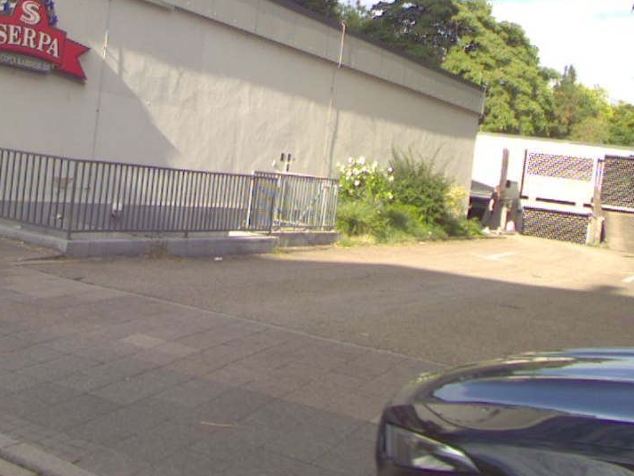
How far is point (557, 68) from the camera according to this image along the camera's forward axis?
222 feet

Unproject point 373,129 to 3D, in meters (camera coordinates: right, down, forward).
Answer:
(1.38, -2.63, 22.41)

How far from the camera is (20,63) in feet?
37.2

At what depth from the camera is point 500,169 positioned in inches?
1444

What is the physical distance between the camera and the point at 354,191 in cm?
2016

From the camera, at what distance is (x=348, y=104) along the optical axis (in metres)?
20.9

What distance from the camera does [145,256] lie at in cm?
1123

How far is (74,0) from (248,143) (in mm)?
5581

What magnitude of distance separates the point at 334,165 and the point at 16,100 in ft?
33.7

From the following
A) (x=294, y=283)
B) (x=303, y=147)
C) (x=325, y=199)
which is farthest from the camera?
(x=303, y=147)

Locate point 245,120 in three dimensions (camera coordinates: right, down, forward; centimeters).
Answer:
(-138, -218, 1695)

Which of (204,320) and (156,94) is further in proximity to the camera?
(156,94)

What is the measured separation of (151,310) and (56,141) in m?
5.57

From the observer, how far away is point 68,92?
40.7 ft

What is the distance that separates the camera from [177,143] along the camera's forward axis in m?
15.0

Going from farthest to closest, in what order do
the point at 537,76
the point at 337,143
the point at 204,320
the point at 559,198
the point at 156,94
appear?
the point at 537,76, the point at 559,198, the point at 337,143, the point at 156,94, the point at 204,320

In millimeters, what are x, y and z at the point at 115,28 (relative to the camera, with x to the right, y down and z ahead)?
(-3109, -3118, 13132)

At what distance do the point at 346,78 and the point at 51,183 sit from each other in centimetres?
984

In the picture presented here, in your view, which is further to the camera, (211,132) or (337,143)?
(337,143)

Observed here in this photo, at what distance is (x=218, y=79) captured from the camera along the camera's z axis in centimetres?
1590

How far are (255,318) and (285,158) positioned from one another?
1081cm

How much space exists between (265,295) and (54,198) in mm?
4550

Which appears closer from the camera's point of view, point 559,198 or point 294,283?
point 294,283
